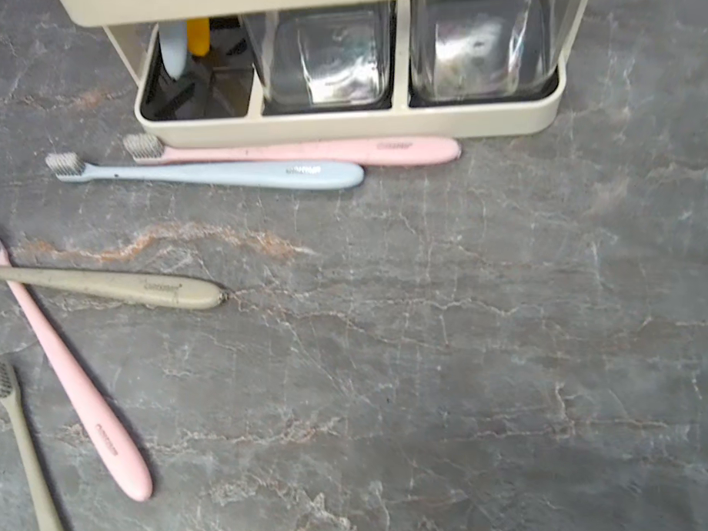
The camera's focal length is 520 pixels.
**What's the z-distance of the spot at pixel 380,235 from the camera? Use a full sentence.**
From the viewpoint of this photo, the spot at pixel 380,235 is 27.0 cm away.

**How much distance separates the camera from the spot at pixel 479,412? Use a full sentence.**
The depth at the spot at pixel 479,412 is 22.9 cm.

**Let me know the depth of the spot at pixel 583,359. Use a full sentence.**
The camera is separated from the spot at pixel 583,359 by 23.6 cm.

